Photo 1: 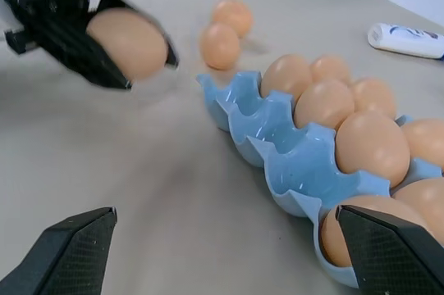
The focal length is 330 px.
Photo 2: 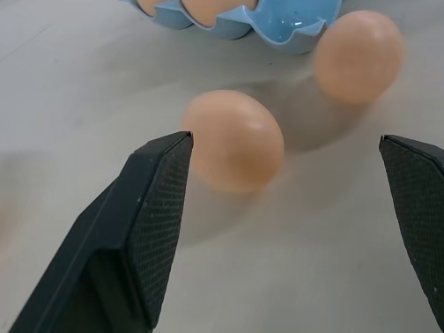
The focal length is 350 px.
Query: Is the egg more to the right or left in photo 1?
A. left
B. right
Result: B
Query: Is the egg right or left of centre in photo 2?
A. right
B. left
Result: A
